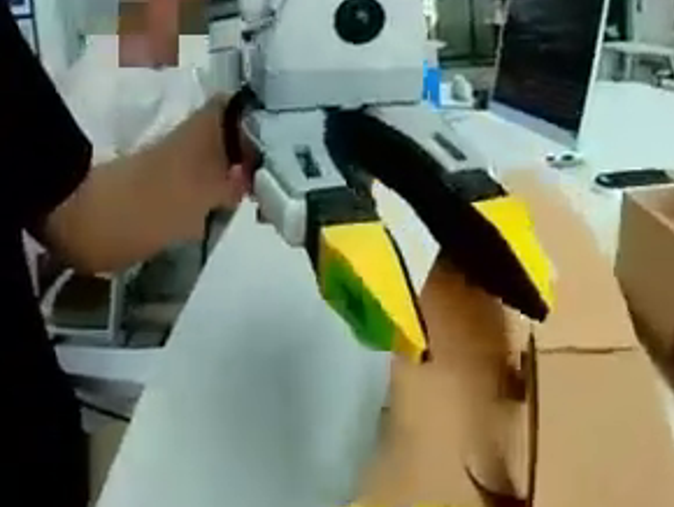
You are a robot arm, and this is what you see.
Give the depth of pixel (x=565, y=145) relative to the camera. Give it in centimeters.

About 61 cm.

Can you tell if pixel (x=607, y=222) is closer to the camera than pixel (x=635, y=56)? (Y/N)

Y

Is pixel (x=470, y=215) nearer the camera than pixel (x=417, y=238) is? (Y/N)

Y

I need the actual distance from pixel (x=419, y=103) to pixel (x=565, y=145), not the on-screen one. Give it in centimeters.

Best guess: 47 cm.

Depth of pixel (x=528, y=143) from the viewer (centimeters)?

It's about 68 cm away.

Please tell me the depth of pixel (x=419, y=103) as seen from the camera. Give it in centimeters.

Around 23 cm.

